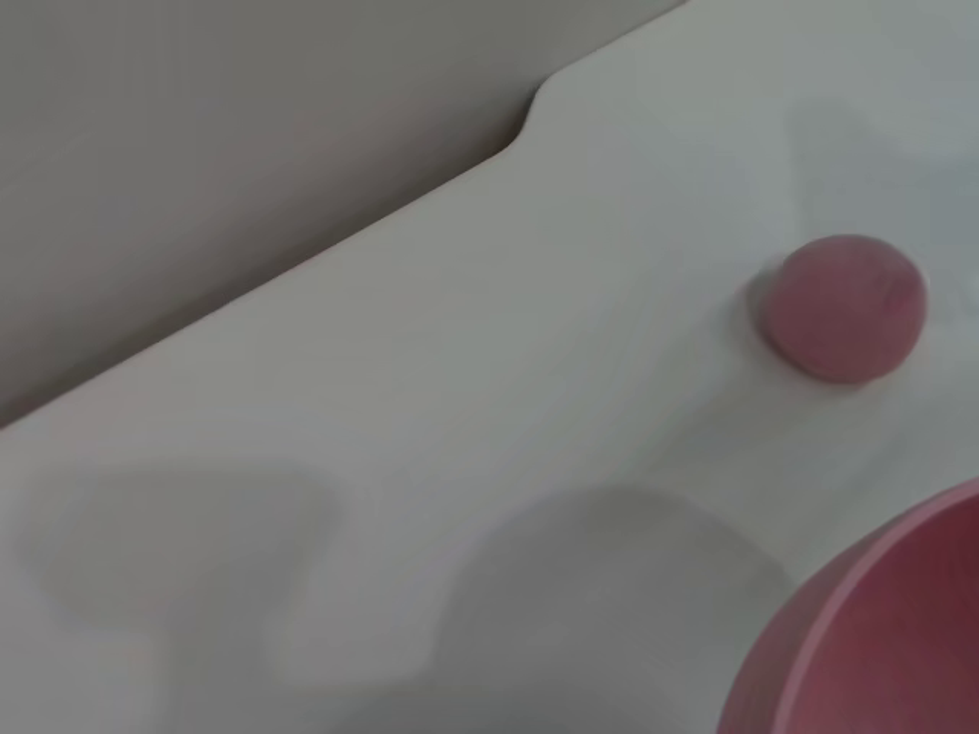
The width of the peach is 66 millimetres.
